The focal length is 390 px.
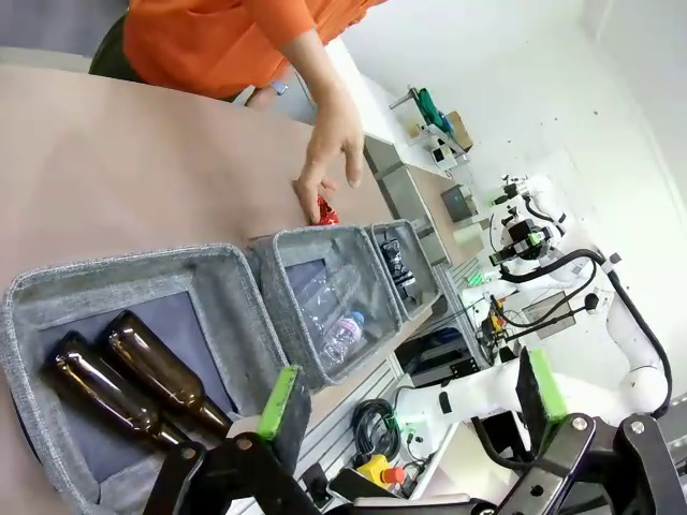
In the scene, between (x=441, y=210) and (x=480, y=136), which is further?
(x=480, y=136)

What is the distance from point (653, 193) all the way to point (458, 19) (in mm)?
2107

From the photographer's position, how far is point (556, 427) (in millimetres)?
93

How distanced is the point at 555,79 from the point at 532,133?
563 mm

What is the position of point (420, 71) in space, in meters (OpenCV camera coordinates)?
(0.639, -1.614, 2.953)

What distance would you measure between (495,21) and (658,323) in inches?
111.48

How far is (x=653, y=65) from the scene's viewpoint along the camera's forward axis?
2.062 m

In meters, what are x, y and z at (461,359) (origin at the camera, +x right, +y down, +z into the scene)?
(0.706, 0.582, 2.228)

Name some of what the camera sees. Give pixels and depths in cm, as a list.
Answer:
- table [107,160]: 43.0 cm

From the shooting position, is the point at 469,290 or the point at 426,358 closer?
the point at 469,290

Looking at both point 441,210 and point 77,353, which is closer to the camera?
point 77,353

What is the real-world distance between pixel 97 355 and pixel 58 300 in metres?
0.076

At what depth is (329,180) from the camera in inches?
33.96

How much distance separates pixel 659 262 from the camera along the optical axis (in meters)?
2.468

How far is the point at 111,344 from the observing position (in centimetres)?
31.7

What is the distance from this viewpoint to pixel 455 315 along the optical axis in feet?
6.293

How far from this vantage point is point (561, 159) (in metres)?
2.840

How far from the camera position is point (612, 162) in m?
2.620
